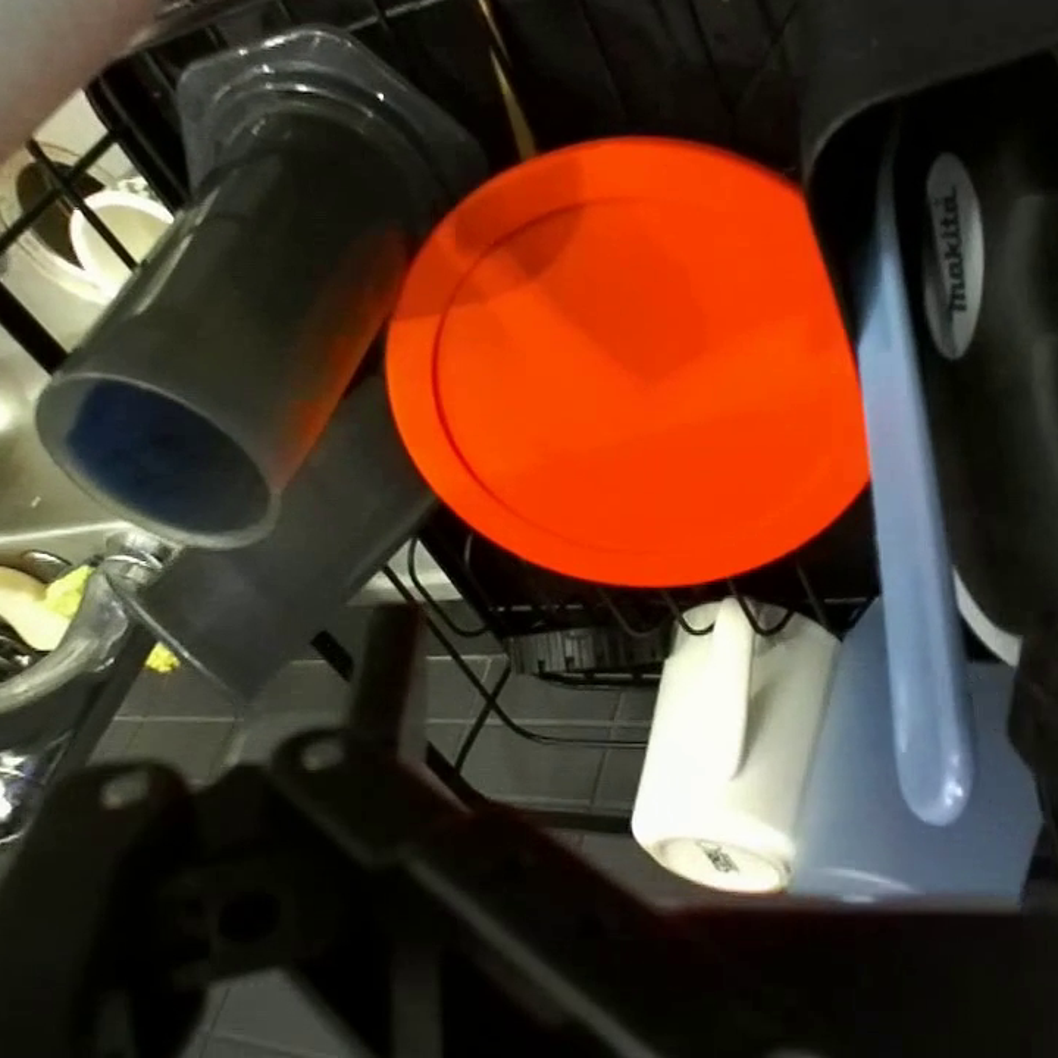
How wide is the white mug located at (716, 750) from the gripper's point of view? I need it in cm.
6.9 centimetres
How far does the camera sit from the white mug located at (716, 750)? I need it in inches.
17.0 inches
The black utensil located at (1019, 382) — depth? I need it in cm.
18.9 centimetres
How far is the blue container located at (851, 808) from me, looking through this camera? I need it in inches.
15.2 inches
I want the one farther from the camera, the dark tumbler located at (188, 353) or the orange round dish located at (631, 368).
the orange round dish
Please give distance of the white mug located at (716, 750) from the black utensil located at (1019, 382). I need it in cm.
27.0 centimetres
